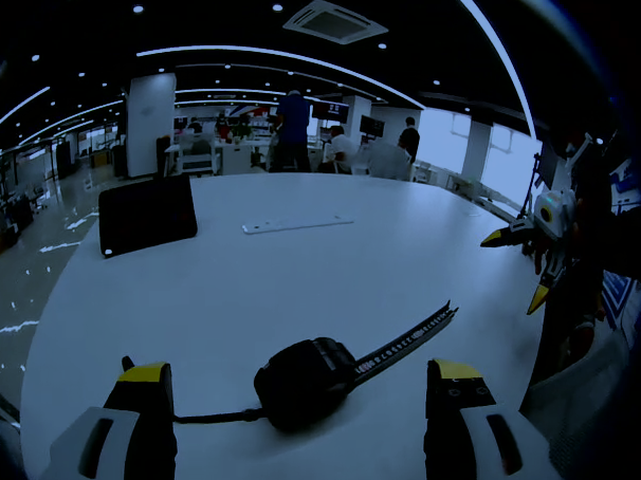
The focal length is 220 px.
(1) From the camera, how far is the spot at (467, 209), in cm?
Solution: That's 117.6 centimeters.
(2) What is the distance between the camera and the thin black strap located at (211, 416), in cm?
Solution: It's about 14.3 centimeters away.
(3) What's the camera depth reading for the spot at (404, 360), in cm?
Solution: Depth: 23.9 centimeters.
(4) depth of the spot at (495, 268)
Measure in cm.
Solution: Depth: 52.9 centimeters.
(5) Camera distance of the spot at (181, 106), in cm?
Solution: About 463.6 centimeters.
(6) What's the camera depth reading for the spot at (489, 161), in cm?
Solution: I'd say 392.6 centimeters.
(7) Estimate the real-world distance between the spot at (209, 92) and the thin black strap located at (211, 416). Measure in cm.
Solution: It's about 717.4 centimeters.
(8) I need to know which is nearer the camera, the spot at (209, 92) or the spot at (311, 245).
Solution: Looks like the spot at (311, 245).
